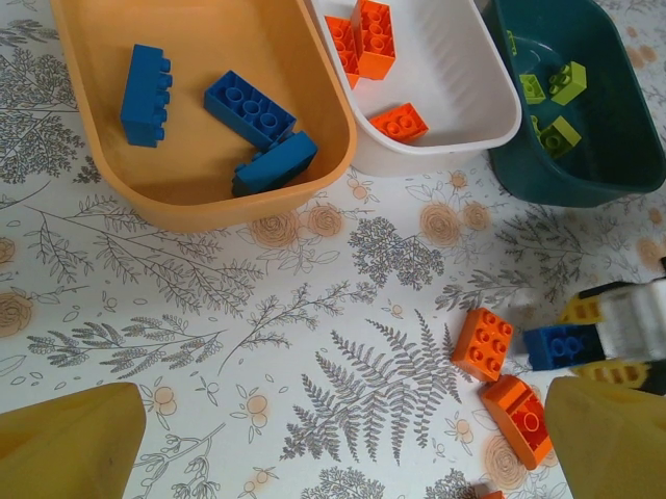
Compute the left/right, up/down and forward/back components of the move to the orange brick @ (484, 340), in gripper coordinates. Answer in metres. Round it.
The TCP reaches the orange brick @ (484, 340) after a tool-frame translation of 0.11 metres to the right, 0.13 metres down and 0.18 metres forward.
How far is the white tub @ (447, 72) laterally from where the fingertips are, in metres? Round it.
Roughly 0.11 metres to the right.
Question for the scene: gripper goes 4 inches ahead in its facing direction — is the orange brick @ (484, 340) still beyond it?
yes
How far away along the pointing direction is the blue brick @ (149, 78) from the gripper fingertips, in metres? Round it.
Estimated 0.23 metres.
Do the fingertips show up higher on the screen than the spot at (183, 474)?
Yes.
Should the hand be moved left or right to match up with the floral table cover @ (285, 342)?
That's left.
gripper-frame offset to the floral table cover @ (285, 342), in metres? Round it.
Move the gripper 0.04 metres to the left, 0.11 metres down and 0.16 metres forward.
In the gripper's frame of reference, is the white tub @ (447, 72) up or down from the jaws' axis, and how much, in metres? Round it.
The TCP, moving up or down in gripper coordinates to center on the white tub @ (447, 72), needs to go 0.06 metres up.
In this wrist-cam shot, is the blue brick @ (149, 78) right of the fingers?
no
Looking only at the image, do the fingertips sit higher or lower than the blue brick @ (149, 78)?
The fingertips are lower in the image.
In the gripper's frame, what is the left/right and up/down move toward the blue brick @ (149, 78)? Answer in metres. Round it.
Aligning the claw with the blue brick @ (149, 78) in the gripper's frame takes 0.13 metres to the left and 0.06 metres up.
